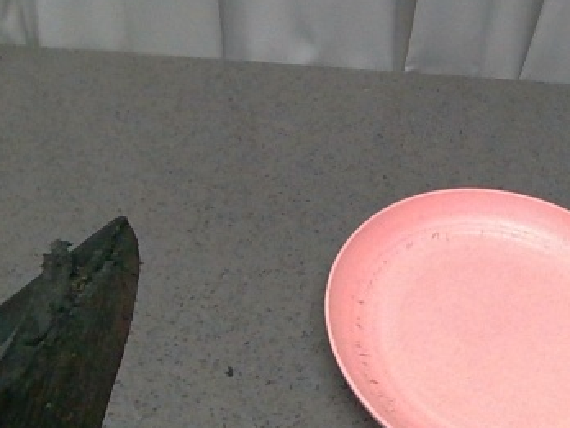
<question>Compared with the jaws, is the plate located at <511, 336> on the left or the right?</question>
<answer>right</answer>
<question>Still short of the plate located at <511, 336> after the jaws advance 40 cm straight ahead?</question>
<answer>no</answer>
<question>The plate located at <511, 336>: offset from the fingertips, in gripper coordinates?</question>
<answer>9.7 cm to the right, 26.4 cm down and 21.4 cm forward</answer>
